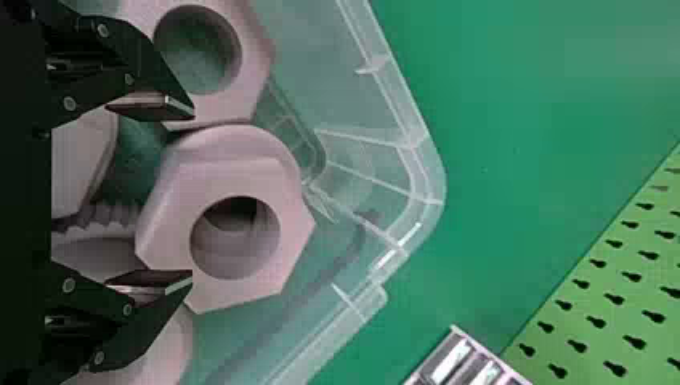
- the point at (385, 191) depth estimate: 23.9 cm.
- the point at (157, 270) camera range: 16.7 cm.
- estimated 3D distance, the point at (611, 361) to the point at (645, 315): 9.2 cm.
